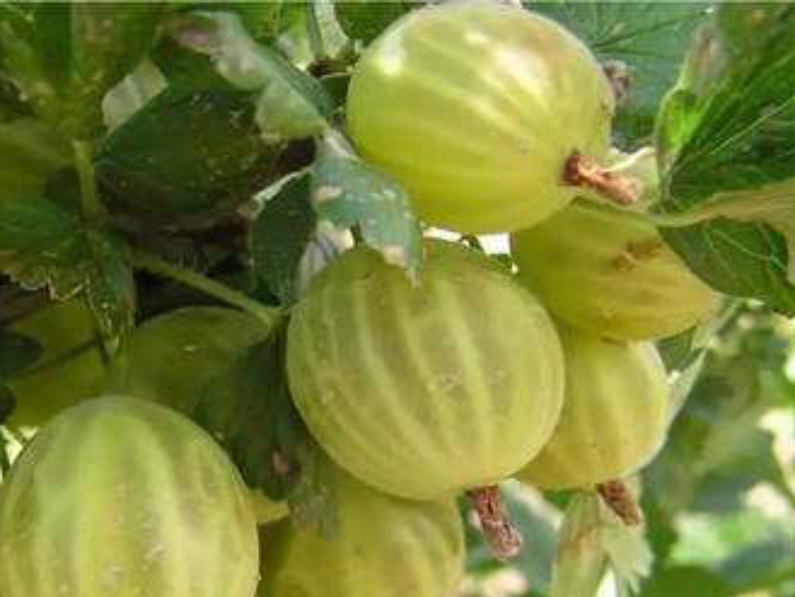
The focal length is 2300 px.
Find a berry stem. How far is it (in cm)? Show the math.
Position in the image: (206, 286)
Edge pixels: (131, 254), (279, 317)
Span in pixels = √((279 - 131)² + (317 - 254)²) = 161 px
Physical span ≈ 1.3 cm
Depth = focal length × physical span / span in pixels = 2300 × 1.3 / 161 = 18.6 cm
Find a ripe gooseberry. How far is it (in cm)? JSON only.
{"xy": [126, 554], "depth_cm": 16.9}
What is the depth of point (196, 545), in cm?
17.0
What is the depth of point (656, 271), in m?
0.179
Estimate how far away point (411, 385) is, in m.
0.171
